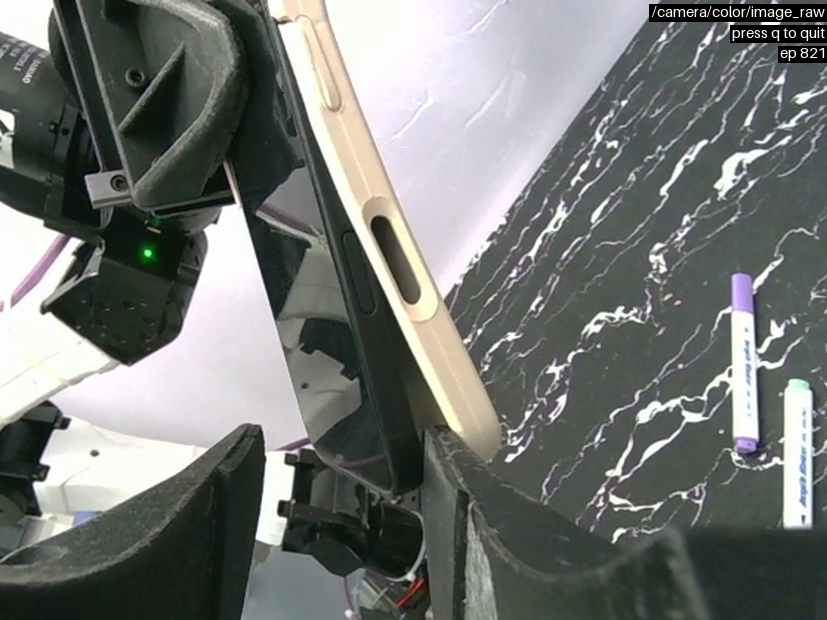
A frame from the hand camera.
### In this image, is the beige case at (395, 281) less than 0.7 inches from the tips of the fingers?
no

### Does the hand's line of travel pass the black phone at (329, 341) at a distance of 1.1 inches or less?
yes

